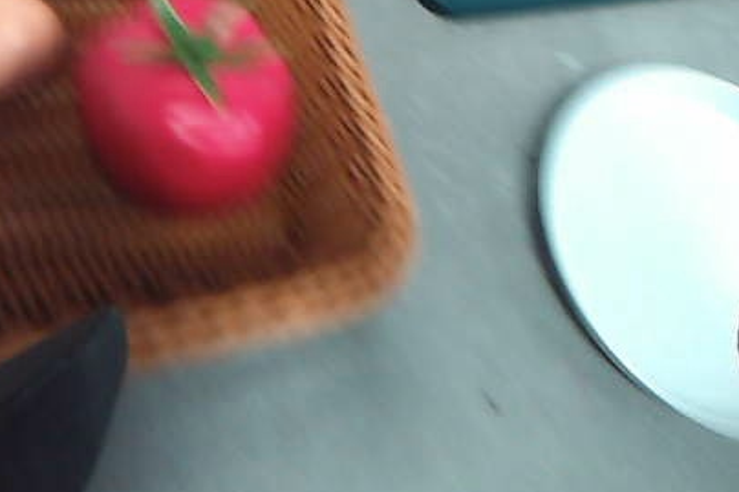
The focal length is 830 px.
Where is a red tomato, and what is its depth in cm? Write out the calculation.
Location: (185, 150)
Endpoints: (128, 13), (248, 198)
Size in the image = √((248 − 128)² + (198 − 13)²) = 221 px
Physical size ≈ 8.0 cm
Depth = focal length × physical size ÷ size in the image = 830 × 8.0 ÷ 221 = 30.0 cm
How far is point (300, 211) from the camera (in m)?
0.345
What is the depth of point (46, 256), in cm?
31.4
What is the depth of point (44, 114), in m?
0.339
